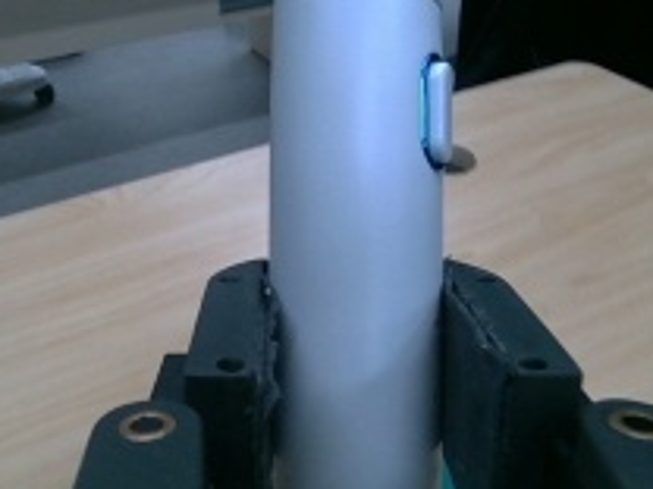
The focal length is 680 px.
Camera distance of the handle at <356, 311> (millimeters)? From the lens, the handle at <356, 311> is about 90 millimeters away.
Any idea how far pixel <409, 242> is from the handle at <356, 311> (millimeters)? The vector from pixel <409, 242> to the handle at <356, 311> has a length of 12 millimeters.
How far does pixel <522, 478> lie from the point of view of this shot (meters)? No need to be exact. The depth of pixel <522, 478> is 0.08 meters.
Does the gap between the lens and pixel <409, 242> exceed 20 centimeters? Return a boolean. False
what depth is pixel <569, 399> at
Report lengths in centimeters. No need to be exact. The distance from the camera to pixel <569, 399> is 8 centimeters.
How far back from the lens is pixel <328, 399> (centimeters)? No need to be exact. In this image, the depth of pixel <328, 399> is roughly 9 centimeters.
